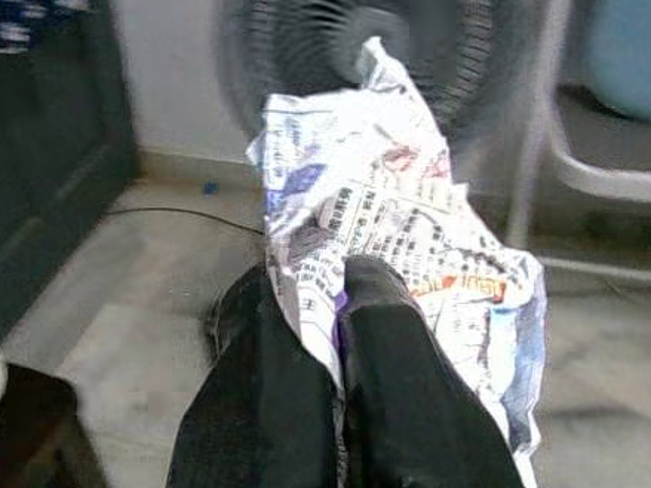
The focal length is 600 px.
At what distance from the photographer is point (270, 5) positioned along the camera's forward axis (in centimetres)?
49.3

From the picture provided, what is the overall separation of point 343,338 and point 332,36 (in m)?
0.468

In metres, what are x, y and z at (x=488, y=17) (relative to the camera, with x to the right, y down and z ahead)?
(0.131, -0.184, 0.503)

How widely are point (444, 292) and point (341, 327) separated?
48mm

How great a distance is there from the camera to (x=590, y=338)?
1129 mm

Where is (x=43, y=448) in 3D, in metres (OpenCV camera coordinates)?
(-0.232, 0.169, 0.478)

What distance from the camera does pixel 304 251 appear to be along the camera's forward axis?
81 millimetres

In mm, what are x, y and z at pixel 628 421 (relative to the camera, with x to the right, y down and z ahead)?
(470, 279, 993)

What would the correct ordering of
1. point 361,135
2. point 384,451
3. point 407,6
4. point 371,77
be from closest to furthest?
point 384,451
point 361,135
point 371,77
point 407,6

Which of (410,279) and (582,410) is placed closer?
(410,279)

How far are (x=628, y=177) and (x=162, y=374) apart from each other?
78.8 centimetres

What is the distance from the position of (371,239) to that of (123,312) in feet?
3.712

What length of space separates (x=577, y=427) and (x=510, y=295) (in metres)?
0.973

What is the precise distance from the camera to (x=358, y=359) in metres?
0.068

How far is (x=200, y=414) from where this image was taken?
2.52 inches

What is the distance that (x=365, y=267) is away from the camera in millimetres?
90

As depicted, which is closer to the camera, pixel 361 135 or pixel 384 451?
pixel 384 451

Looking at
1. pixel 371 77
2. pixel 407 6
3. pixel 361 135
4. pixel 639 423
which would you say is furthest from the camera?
pixel 639 423

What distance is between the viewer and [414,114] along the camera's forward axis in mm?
125

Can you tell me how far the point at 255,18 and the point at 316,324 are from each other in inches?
18.60

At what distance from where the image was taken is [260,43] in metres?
0.507

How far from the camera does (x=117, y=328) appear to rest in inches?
44.11

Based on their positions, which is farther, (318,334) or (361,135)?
(361,135)
